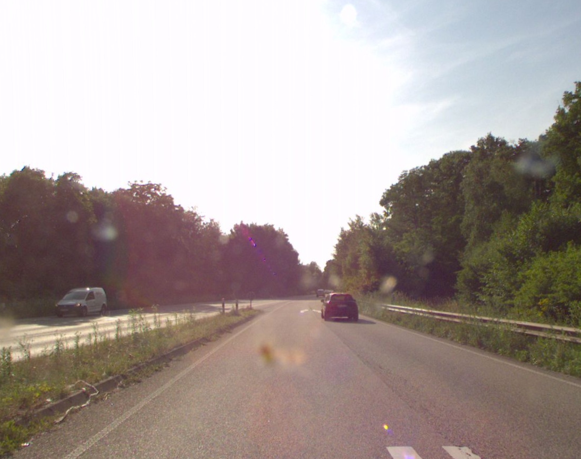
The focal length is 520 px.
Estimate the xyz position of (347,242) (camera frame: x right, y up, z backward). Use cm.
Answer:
(824, -211, -7620)

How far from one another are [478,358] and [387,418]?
654 cm

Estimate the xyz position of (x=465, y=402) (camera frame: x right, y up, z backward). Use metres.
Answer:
(2.44, -2.39, -7.01)

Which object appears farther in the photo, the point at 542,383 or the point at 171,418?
the point at 542,383

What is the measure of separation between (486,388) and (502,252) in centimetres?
2469

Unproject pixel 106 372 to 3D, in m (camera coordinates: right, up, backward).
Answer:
(-3.13, -2.39, -8.44)

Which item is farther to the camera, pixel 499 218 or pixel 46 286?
pixel 499 218

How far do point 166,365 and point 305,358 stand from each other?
10.3 feet

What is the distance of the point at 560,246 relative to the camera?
28894 mm

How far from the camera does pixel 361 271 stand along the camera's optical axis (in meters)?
53.4

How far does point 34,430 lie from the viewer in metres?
5.27

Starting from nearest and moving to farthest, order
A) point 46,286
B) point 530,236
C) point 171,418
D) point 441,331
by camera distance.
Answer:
1. point 171,418
2. point 441,331
3. point 530,236
4. point 46,286

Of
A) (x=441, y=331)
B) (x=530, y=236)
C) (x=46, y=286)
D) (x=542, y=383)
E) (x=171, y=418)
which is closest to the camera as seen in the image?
(x=171, y=418)

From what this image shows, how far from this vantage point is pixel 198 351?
43.1 feet

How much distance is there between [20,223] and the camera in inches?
1536

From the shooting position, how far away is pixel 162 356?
11068 millimetres

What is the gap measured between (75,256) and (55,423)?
46.6 metres

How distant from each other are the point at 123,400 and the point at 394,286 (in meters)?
43.5

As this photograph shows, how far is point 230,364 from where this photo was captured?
10794 mm

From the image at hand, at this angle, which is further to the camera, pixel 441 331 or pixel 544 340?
pixel 441 331

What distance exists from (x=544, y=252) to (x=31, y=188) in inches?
1542

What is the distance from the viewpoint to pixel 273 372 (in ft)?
31.5

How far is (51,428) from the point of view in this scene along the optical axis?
546 centimetres
